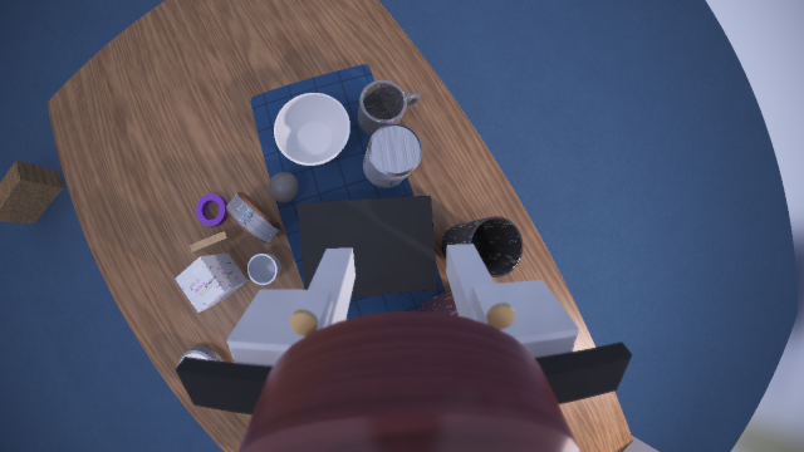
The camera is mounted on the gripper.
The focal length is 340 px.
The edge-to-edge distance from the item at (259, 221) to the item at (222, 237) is 2.6 centimetres.
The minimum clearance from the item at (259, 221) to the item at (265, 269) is 1.6 centimetres.
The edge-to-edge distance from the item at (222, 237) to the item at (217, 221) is 1.8 centimetres.
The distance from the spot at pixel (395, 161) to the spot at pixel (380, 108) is 15.8 centimetres.
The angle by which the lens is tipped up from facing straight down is 10 deg.
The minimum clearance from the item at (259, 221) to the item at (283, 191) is 2.3 centimetres.
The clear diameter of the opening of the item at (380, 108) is 6.1 centimetres.
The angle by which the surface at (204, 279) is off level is 1 deg.
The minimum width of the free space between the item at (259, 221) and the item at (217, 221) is 1.8 centimetres.
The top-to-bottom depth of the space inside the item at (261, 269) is 4.1 centimetres.
